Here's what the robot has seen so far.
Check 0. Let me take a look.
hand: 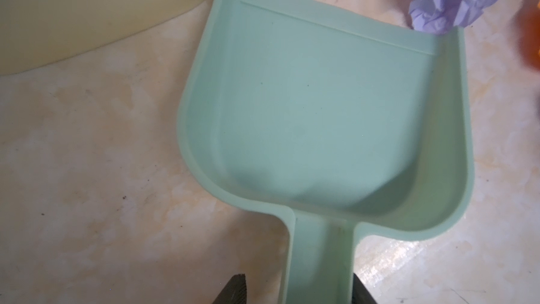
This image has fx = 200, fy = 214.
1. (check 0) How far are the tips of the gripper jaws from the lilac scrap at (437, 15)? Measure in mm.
around 174 mm
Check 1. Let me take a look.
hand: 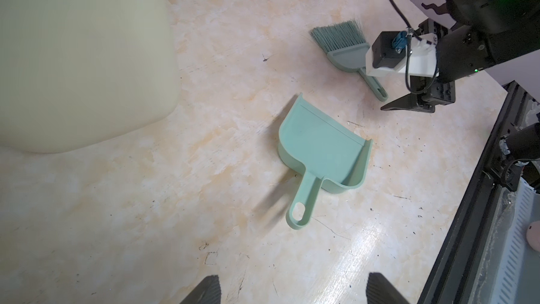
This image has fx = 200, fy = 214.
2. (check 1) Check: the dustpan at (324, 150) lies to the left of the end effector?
no
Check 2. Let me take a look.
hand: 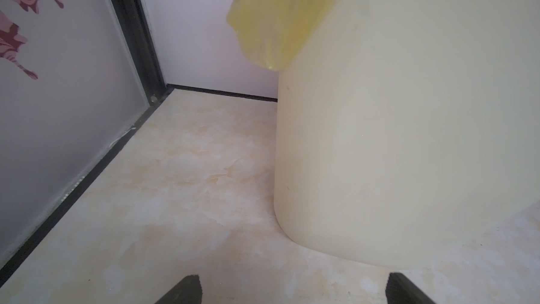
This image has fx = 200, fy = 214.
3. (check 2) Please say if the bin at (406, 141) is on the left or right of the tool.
right
